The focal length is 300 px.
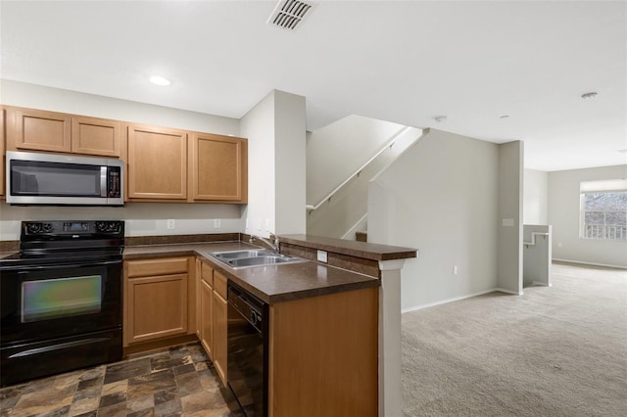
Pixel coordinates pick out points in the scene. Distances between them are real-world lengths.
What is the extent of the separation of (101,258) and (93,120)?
128 centimetres

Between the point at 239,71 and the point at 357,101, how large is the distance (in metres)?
1.24

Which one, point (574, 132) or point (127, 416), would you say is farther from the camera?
point (574, 132)

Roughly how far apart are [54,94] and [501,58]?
12.7 ft

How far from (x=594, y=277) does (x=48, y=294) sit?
8683mm

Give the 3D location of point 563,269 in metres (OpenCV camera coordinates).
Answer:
(5.80, 1.42, 6.95)

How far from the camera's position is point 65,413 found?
1910mm

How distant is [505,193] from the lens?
16.4 feet

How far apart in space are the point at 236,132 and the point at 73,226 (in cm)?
192

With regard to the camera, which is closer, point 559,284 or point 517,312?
point 517,312

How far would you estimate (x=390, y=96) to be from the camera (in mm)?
3021

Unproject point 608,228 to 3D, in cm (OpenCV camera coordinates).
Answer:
(713, 49, 724)

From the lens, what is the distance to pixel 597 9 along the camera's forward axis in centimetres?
174

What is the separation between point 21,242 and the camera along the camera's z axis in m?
2.66

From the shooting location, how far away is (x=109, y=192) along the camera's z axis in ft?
9.11

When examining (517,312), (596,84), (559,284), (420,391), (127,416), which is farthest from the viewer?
(559,284)

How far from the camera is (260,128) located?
312 centimetres

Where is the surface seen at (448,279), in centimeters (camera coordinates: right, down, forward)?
(199, 105, 444)

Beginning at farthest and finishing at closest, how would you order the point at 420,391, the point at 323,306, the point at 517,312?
the point at 517,312 > the point at 420,391 > the point at 323,306

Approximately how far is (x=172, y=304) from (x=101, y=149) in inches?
62.7

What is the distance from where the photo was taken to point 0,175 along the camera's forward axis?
2.41 metres

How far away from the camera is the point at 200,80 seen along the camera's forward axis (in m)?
2.65

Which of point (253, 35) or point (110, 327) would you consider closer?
point (253, 35)
